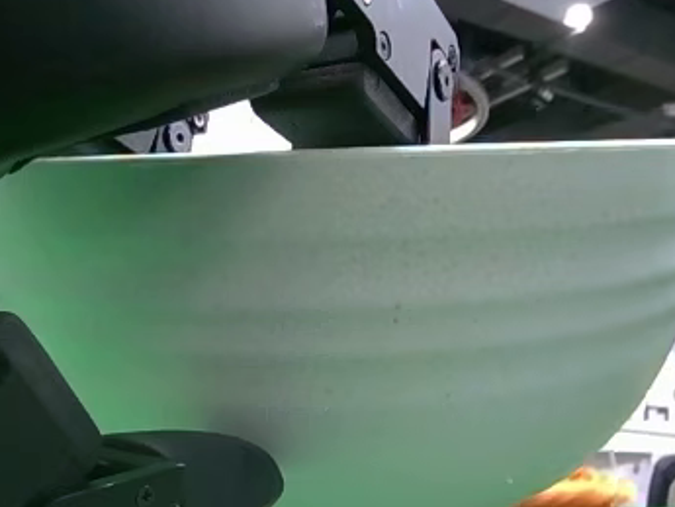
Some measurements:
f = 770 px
**Need to know the nearer one: pixel [77, 273] or pixel [540, 2].**
pixel [77, 273]

**Is pixel [194, 341] more distant from the camera than 6 inches? Write 1 for yes and 0 for no.**
0

**Depth comparison between pixel [617, 40] and pixel [267, 380]: which is farther?**
pixel [617, 40]

**Quick check: how far is pixel [149, 306] from pixel [617, 40], in inches? Number only.**
193.9

**i need the depth for pixel [312, 273]
(in inches) Number only.**
3.8

**Pixel [149, 306] closer than 2 inches to the lens? Write 1 for yes and 0 for no.**
0

**What's the straight distance from pixel [194, 341] over to pixel [77, 273], in inches? Number only.**
0.7

**Give me the direct distance from pixel [312, 273] to pixel [267, 380]. (in inches) Number only.**
0.7

